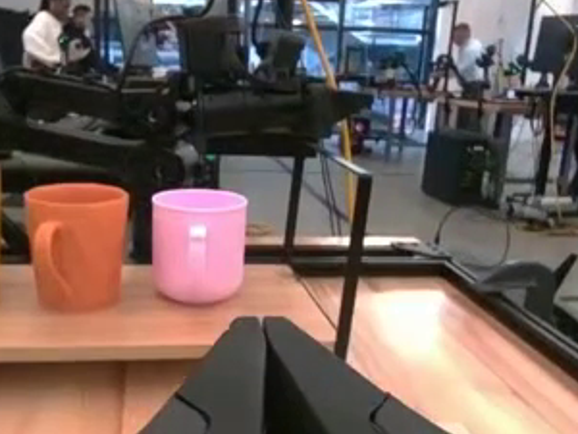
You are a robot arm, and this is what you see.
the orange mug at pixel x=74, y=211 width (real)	8.0 centimeters
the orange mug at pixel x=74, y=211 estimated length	11.2 centimeters
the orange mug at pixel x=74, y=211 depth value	50.0 centimeters
